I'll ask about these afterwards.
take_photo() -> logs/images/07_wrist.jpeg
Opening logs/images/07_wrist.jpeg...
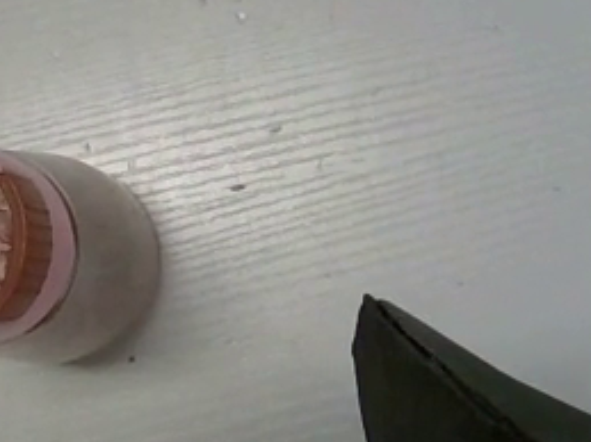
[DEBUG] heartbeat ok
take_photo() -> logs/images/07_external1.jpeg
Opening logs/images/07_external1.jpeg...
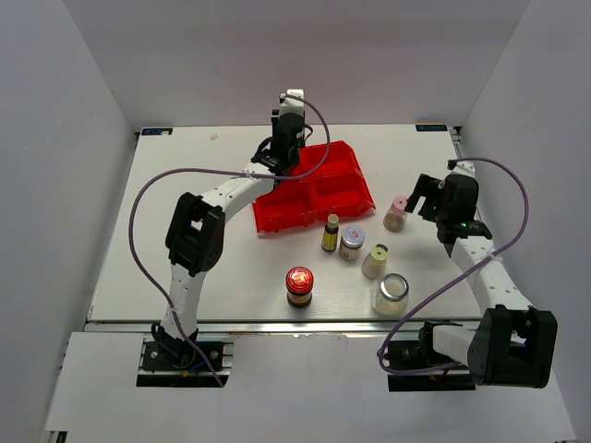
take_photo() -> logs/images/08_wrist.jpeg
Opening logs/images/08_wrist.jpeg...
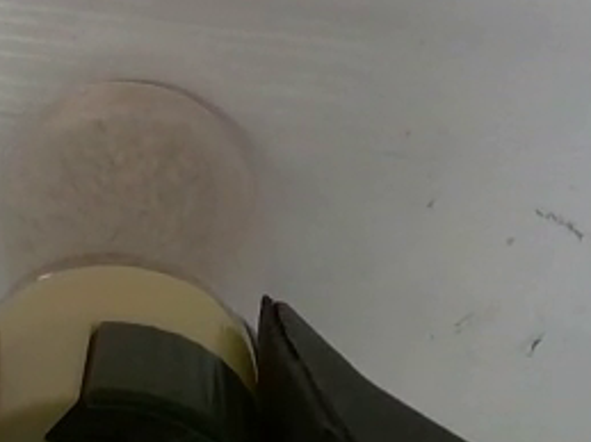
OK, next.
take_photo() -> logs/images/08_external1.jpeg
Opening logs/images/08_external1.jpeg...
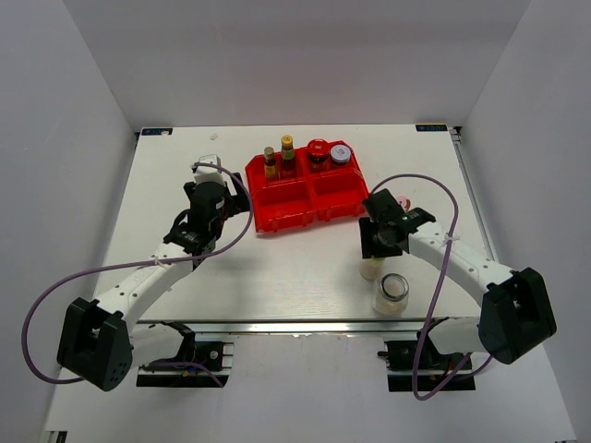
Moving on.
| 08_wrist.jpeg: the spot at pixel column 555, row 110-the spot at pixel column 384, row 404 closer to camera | The spot at pixel column 384, row 404. |
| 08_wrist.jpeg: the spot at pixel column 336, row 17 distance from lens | 20.8 centimeters. |
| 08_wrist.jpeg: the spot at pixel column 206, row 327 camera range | 13.0 centimeters. |
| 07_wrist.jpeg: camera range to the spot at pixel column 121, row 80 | 28.9 centimeters. |
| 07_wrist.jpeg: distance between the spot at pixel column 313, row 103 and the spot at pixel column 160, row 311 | 8.1 centimeters. |
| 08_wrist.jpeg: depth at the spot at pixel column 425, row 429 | 9.5 centimeters. |
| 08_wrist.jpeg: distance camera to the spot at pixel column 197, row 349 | 12.3 centimeters. |
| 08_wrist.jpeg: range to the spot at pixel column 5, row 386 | 11.4 centimeters. |
